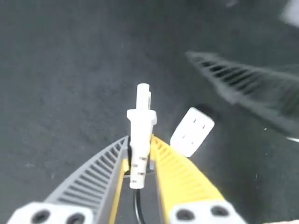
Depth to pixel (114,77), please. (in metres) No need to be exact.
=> 0.26 metres.
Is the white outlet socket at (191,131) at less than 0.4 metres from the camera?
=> Yep.
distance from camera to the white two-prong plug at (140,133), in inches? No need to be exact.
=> 5 inches.
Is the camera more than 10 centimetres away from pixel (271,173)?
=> Yep.
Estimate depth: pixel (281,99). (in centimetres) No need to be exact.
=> 10 centimetres.
